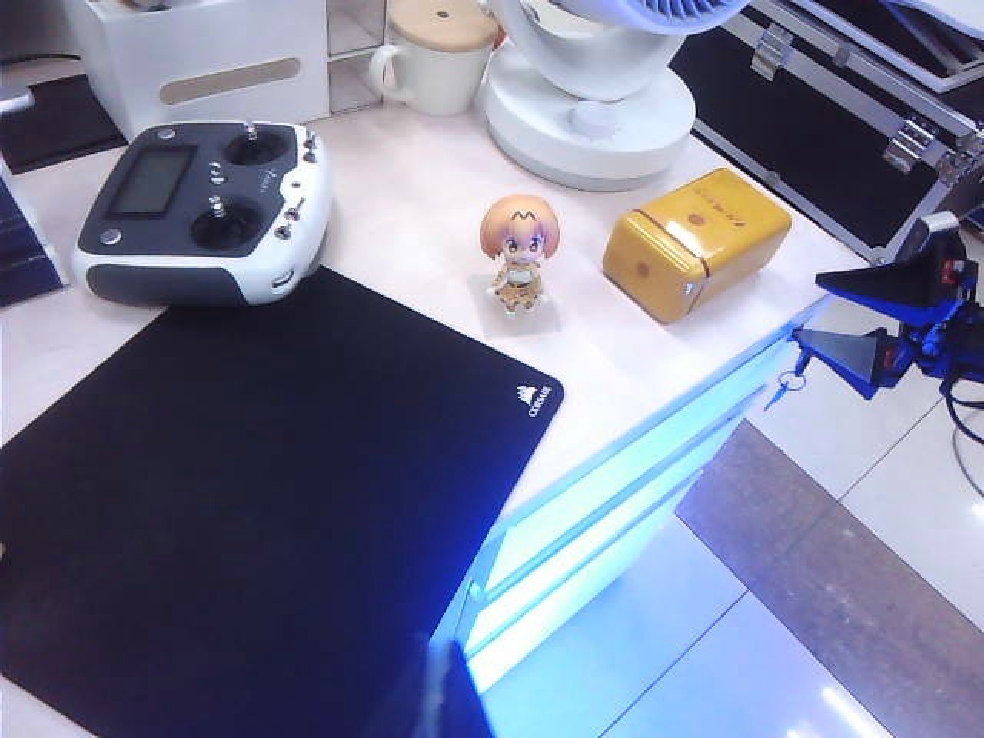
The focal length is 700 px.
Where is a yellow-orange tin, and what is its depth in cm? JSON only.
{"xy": [688, 245], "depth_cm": 53.3}
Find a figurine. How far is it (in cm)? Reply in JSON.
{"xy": [520, 229], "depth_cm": 47.0}
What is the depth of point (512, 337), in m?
0.53
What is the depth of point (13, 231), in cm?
45.3
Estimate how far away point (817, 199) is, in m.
1.77
